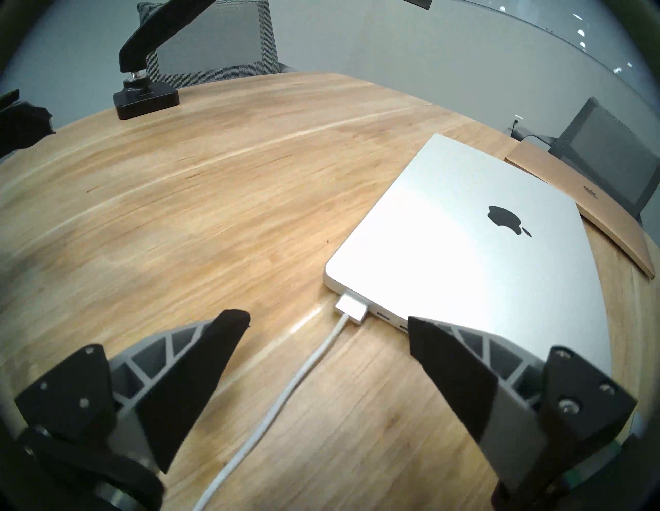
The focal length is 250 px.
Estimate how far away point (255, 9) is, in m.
0.71
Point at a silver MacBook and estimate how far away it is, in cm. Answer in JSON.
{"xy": [468, 242], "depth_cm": 19.1}
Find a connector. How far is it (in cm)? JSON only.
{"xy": [349, 306], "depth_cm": 14.6}
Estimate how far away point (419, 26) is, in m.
1.71
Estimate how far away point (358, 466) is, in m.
0.10
